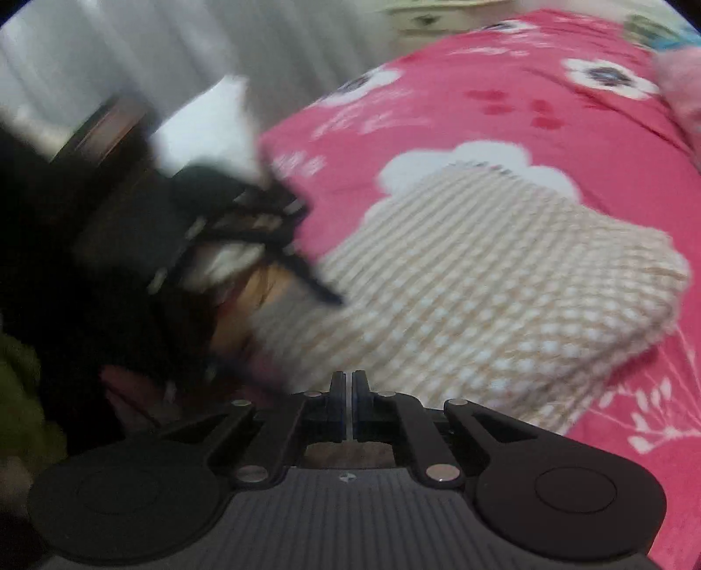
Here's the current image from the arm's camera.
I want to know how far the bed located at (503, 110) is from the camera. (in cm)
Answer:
38.9 centimetres
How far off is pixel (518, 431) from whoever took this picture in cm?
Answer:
6.7 centimetres
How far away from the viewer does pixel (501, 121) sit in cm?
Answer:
37.4 centimetres
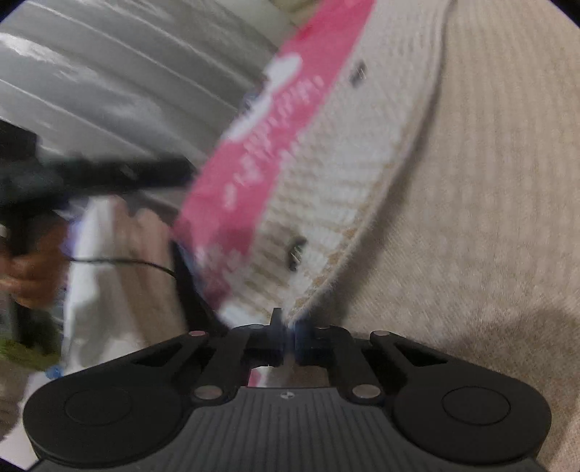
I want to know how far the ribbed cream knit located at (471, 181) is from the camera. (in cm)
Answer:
14.1 centimetres
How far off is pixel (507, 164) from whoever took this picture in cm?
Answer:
12.3 centimetres
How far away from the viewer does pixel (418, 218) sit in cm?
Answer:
16.2 centimetres
